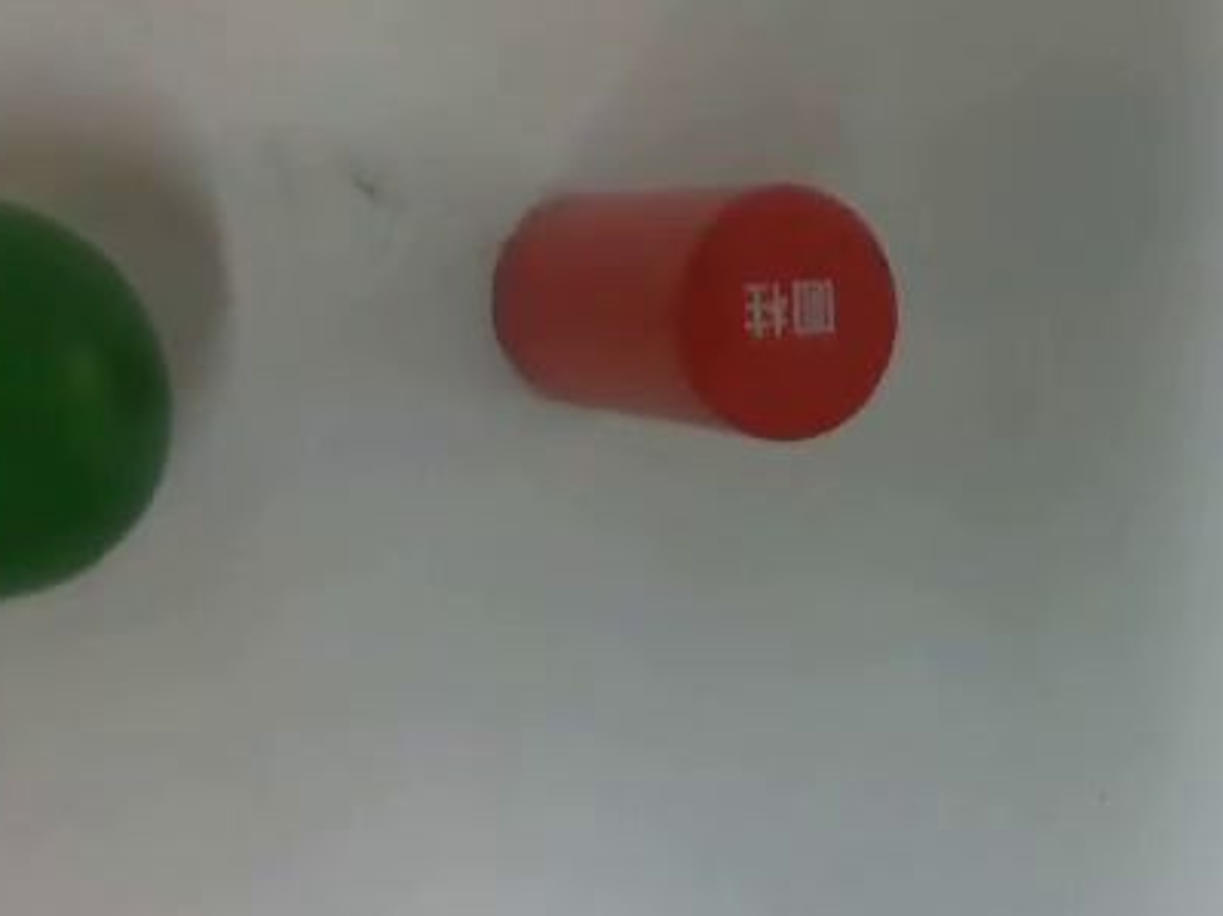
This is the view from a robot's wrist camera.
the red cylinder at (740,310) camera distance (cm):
21.6
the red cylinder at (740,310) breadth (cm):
2.7
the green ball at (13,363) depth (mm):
196
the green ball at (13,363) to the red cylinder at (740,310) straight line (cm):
7.7
